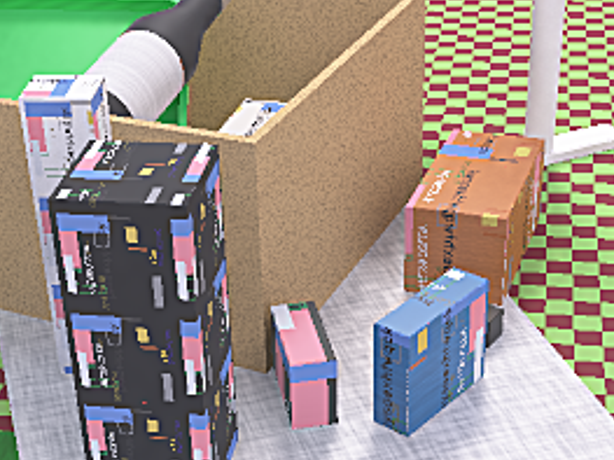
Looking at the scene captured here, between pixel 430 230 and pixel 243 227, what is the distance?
0.542 ft

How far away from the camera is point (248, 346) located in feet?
2.855

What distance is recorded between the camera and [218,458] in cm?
75.6

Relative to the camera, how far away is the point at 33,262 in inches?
36.20

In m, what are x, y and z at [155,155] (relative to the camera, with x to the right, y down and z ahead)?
(-0.082, -0.041, 0.704)

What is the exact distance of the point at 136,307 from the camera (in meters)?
0.686

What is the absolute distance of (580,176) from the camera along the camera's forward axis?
3.672 feet

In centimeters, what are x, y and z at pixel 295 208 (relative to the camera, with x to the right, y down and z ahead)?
(-0.8, -1.4, 86.9)

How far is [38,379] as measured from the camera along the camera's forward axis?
875 millimetres

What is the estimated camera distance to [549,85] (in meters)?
1.103

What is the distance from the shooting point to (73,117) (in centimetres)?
78.6

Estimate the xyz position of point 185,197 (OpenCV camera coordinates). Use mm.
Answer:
(-62, -17, 659)

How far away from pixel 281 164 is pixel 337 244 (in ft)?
0.442

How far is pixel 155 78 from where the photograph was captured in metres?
0.933
